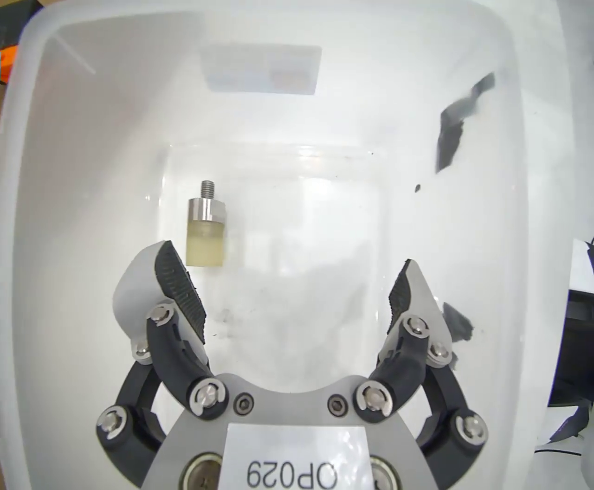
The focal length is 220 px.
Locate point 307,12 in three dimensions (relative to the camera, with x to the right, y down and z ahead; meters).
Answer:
(0.016, -0.193, 0.170)

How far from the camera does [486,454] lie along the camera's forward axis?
6.47 inches

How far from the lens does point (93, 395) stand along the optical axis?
0.162 metres

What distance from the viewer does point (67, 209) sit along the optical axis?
167mm

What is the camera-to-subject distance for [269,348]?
0.548 feet

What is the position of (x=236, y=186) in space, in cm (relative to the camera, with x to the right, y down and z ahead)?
(-3.9, -4.7, 17.1)

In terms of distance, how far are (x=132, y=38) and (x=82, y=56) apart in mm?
48

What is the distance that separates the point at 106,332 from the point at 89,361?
0.028 meters

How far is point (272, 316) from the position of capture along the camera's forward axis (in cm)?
16.8

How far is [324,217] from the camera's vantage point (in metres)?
0.172

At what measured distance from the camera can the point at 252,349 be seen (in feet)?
0.546

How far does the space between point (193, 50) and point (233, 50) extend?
0.106 ft

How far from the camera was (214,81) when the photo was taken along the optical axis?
0.175 m

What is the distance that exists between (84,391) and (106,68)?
0.874 feet

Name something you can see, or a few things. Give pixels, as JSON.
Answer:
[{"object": "clear plastic bin", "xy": [46, 208]}]
